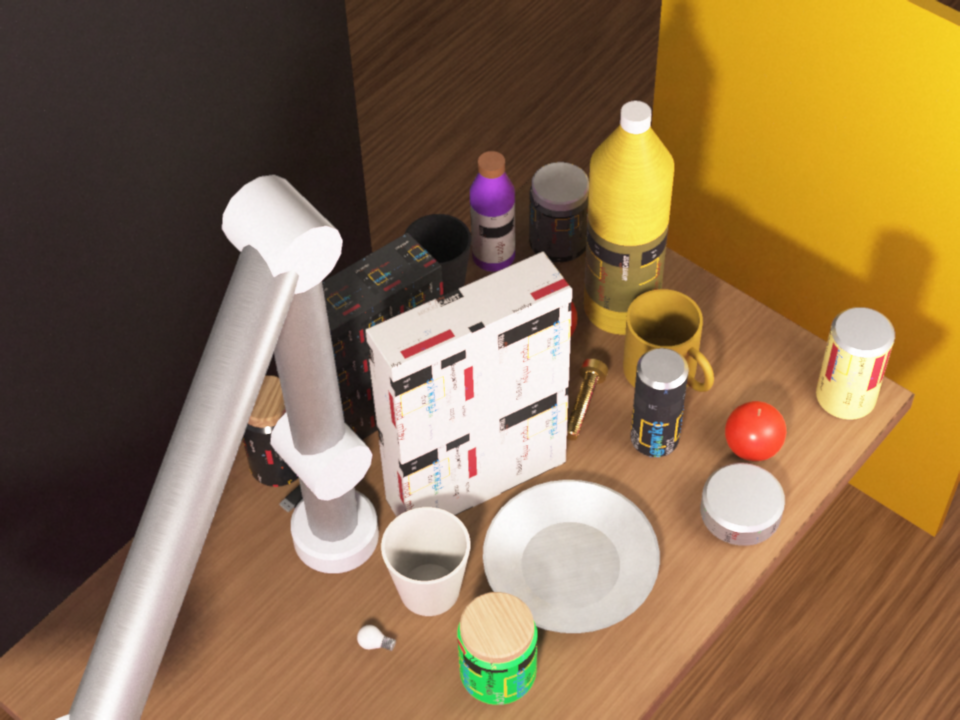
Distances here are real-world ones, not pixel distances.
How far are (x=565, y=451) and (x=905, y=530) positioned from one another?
88.7 cm

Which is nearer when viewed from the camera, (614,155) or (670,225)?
(614,155)

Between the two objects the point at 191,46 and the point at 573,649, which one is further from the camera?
the point at 191,46

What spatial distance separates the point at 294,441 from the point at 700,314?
492mm

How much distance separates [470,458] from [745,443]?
298mm

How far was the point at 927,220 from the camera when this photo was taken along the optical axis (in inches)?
81.41

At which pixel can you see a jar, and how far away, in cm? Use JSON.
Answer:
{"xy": [497, 648], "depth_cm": 158.0}

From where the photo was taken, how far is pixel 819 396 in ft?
6.083

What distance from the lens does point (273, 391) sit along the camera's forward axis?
173.3 cm

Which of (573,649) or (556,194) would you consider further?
(556,194)

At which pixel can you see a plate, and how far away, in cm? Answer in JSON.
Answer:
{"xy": [572, 555], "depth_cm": 175.1}

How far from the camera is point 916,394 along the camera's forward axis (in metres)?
2.301

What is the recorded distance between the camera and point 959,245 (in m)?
2.058

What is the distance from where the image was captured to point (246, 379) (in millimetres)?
1335

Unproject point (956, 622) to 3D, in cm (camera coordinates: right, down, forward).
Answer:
(67.9, 37.4, 240.3)

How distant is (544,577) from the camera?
1736 millimetres

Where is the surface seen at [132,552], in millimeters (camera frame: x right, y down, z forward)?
(-268, 149, 1303)

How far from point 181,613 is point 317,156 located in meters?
0.784

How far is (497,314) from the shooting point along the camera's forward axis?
1570mm
